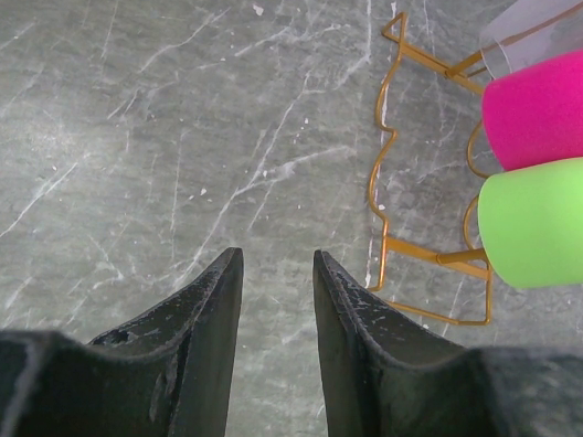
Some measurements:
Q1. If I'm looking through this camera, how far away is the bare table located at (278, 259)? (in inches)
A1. about 16.6 in

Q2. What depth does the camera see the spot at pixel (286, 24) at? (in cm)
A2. about 48.2 cm

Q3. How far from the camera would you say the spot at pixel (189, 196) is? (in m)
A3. about 0.393 m

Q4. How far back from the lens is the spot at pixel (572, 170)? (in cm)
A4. about 25.8 cm

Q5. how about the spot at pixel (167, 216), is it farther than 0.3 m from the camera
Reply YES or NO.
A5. YES

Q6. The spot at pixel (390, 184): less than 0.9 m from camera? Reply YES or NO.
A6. YES

